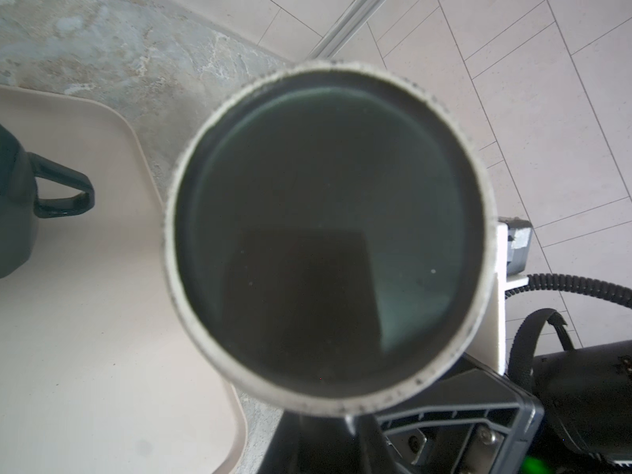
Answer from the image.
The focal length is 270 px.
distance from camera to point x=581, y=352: 170 mm
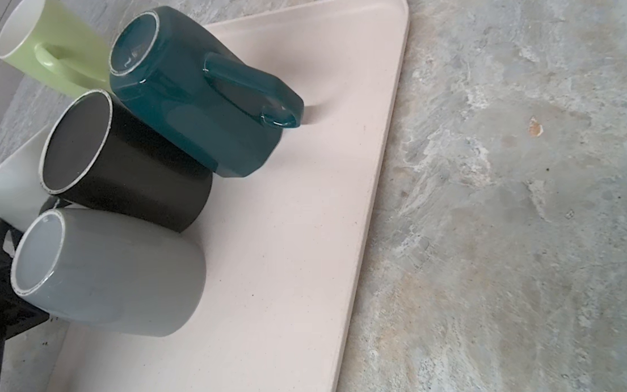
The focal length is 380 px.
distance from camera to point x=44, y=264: 261 mm
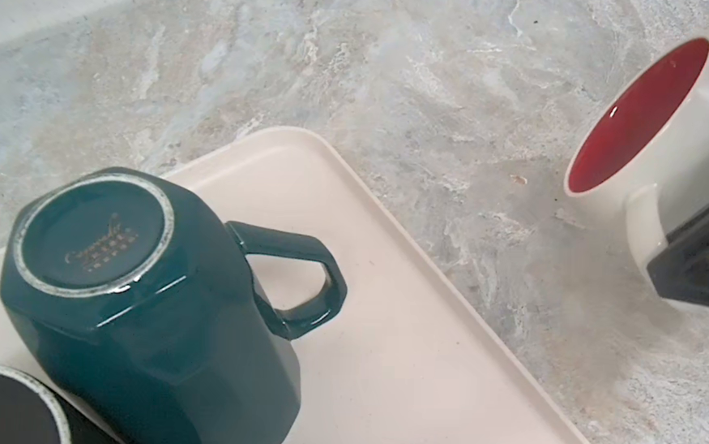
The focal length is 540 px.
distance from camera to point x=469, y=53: 429 mm
